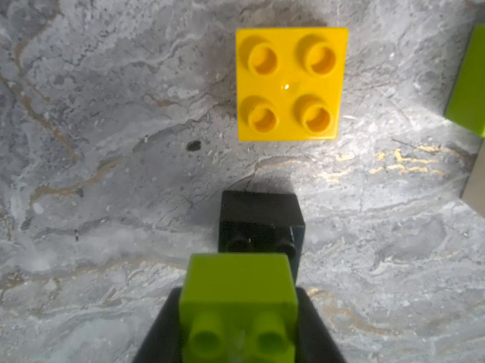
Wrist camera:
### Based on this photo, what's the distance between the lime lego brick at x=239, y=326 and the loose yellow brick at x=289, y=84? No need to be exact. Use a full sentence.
The lime lego brick at x=239, y=326 and the loose yellow brick at x=289, y=84 sit about 6 cm from each other.

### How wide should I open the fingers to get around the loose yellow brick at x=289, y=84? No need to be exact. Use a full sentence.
The real width of the loose yellow brick at x=289, y=84 is roughly 3 cm.

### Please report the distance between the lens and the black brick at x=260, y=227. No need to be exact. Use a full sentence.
From where the picture was taken, the black brick at x=260, y=227 is about 11 cm away.

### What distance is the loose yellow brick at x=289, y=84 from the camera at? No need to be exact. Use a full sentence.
The photo places the loose yellow brick at x=289, y=84 at a depth of 9 cm.

